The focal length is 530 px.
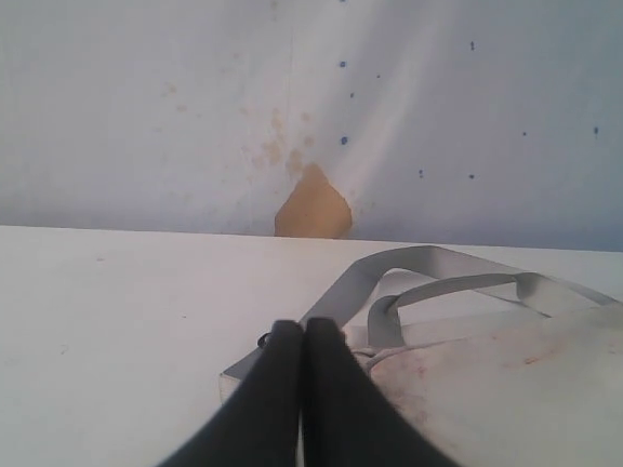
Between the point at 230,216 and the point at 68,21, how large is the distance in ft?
1.082

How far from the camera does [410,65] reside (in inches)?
26.88

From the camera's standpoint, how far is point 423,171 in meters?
0.739

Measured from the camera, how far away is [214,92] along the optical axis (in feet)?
2.297

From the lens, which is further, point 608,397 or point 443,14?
point 443,14

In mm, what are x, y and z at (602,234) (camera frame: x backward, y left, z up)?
(-783, -417, 0)

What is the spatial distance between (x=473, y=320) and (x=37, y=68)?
620 mm

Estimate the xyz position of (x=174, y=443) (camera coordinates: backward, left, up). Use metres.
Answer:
(-0.370, 0.093, -0.143)

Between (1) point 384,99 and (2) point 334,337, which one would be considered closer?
(2) point 334,337

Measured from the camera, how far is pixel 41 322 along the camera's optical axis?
506 millimetres

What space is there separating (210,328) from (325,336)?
42.0cm

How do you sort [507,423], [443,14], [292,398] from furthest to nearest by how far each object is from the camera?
[443,14] > [507,423] > [292,398]

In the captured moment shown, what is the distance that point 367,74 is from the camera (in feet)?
2.256

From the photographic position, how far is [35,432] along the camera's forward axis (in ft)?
1.223

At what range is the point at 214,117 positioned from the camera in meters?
0.713

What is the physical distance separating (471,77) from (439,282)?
0.287 metres

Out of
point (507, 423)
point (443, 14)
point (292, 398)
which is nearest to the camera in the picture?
point (292, 398)

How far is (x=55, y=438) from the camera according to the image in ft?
1.211

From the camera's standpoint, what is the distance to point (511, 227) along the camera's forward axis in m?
0.775

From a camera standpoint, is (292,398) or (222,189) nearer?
(292,398)

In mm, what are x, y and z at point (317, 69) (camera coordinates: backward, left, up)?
(-687, -8, 214)

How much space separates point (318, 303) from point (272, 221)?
0.820 feet

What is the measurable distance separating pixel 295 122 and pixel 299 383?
25.50 inches
